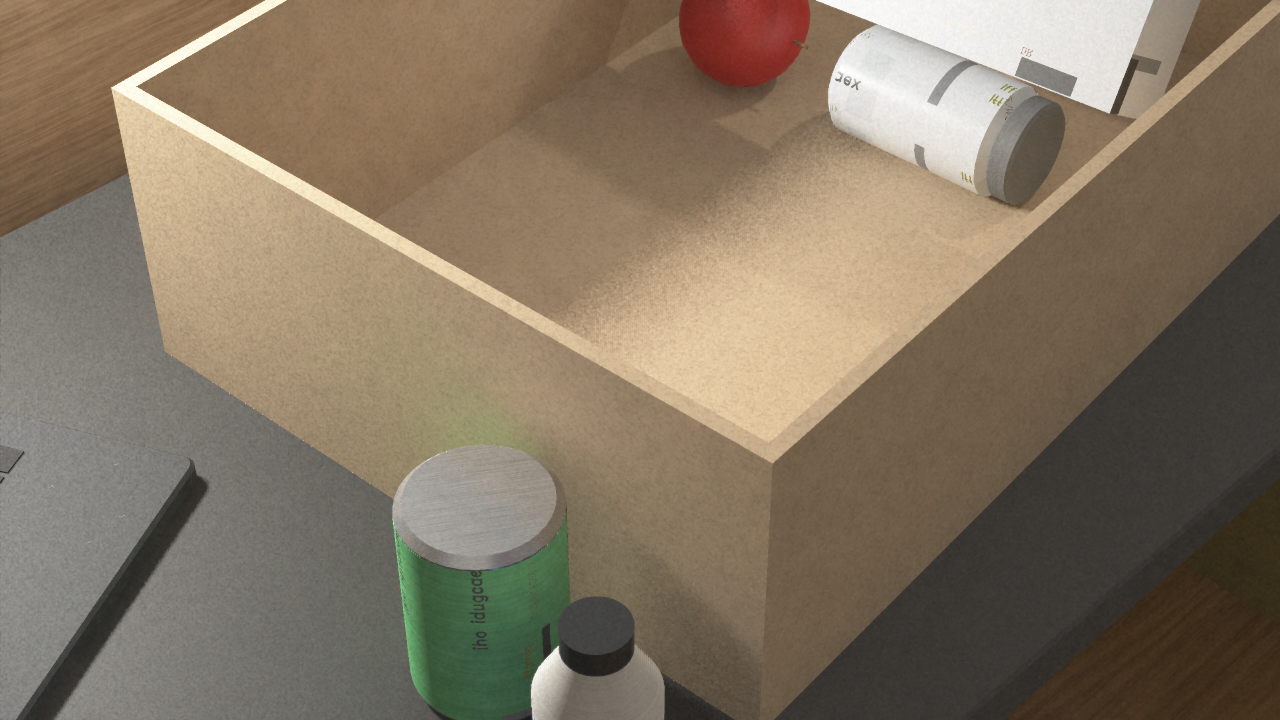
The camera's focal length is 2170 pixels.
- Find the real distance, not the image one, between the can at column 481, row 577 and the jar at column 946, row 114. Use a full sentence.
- In the real scene, the can at column 481, row 577 and the jar at column 946, row 114 are separated by 0.46 metres, point to point.
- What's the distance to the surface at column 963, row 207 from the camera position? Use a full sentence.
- Seen from the camera, the surface at column 963, row 207 lies at a depth of 1.24 metres.
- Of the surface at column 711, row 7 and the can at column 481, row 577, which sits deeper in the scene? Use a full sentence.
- In terms of distance to the camera, between the surface at column 711, row 7 and the can at column 481, row 577 the larger belongs to the surface at column 711, row 7.
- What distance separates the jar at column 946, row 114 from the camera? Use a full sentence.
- The jar at column 946, row 114 lies at roughly 1.21 metres from the camera.
